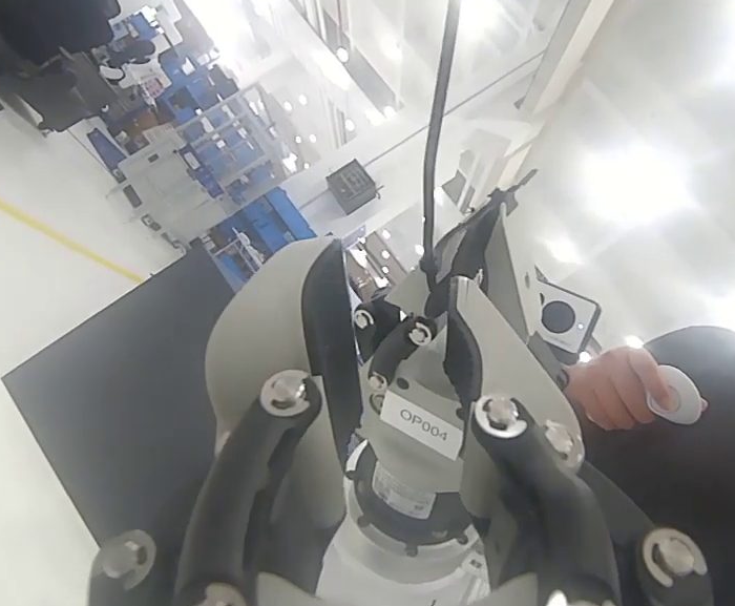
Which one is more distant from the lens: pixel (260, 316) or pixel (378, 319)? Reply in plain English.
Of the two, pixel (260, 316) and pixel (378, 319), the farther is pixel (378, 319).
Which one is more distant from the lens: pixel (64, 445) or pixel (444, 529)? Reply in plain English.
Of the two, pixel (64, 445) and pixel (444, 529), the farther is pixel (64, 445).
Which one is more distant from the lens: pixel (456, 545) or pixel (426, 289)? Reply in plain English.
Of the two, pixel (456, 545) and pixel (426, 289), the farther is pixel (456, 545).
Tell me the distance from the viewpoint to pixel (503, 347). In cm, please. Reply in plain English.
Seen from the camera, pixel (503, 347) lies at a depth of 10.8 centimeters.
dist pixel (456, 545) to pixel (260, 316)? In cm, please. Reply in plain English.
The estimated distance from pixel (260, 316) to pixel (456, 545) is 17.4 centimeters.
